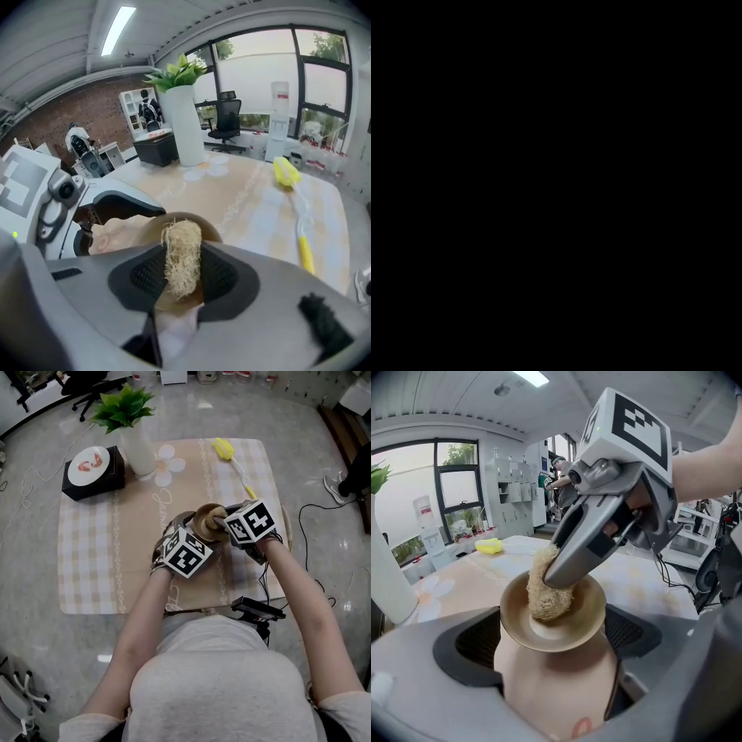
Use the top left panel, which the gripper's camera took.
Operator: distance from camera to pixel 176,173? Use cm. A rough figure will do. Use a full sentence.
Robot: Pixel 176,173 lies at roughly 34 cm from the camera.
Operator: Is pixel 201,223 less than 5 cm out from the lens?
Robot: No
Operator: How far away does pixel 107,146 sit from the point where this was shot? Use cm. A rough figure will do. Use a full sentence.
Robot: From the viewpoint of this photo, pixel 107,146 is 223 cm away.
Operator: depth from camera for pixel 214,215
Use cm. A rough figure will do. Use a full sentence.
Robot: Along the camera's viewing axis, pixel 214,215 is 19 cm out.
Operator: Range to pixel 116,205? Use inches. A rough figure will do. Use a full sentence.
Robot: The distance from the camera to pixel 116,205 is 6 in.
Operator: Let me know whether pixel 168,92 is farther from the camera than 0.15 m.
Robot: Yes
